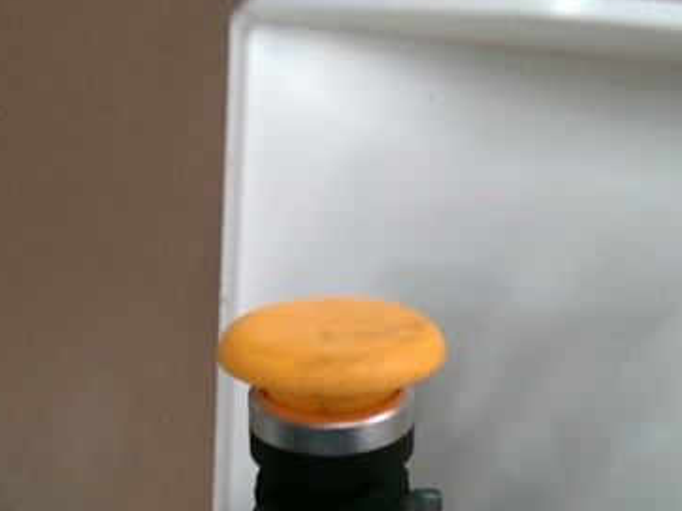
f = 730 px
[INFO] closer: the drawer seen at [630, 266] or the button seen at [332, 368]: The button
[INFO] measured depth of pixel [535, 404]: 21 cm
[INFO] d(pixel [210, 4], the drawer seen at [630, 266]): 30 cm
